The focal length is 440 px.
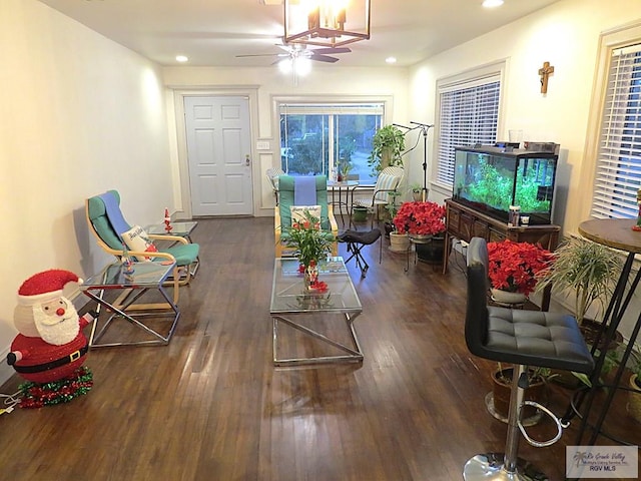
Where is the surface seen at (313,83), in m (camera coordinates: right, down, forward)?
(-0.11, -2.54, 7.13)

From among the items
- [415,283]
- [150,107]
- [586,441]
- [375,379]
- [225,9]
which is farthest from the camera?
[150,107]

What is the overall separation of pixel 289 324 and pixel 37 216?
6.56 feet

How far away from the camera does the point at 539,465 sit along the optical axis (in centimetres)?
201

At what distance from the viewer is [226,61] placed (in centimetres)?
638

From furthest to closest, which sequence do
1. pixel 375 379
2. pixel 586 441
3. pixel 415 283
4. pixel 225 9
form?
1. pixel 415 283
2. pixel 225 9
3. pixel 375 379
4. pixel 586 441

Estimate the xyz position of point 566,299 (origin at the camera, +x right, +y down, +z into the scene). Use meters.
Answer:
(1.92, 0.46, 3.45)

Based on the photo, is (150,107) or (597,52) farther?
(150,107)

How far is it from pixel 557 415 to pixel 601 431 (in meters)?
0.24

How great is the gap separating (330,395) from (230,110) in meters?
5.71

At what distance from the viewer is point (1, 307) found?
2.76m

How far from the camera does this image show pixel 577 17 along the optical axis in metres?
3.24

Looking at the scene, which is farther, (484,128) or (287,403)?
(484,128)

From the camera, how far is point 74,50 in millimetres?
3895

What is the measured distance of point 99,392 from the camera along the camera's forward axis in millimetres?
2588

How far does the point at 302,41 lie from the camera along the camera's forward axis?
7.58 ft

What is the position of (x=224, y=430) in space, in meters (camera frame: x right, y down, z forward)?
(-0.49, 0.97, 2.26)

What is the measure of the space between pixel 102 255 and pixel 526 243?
379 centimetres

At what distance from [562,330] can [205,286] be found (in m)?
3.27

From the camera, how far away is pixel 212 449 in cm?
212

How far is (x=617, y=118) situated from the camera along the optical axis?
3.01 meters

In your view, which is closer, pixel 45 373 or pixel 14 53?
pixel 45 373

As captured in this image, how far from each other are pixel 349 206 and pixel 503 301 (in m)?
4.81
